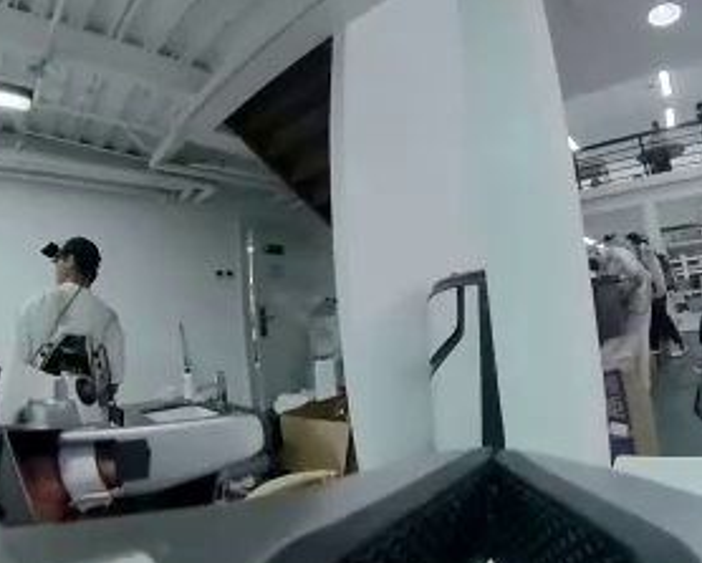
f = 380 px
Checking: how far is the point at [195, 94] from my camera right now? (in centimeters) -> 247.2cm.
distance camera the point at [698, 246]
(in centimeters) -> 441.7cm.
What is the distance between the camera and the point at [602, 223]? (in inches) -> 212.0in.
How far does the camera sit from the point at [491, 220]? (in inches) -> 35.2in.
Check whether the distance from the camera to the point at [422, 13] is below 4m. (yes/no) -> Yes.
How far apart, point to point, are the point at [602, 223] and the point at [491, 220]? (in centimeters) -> 593.6cm.
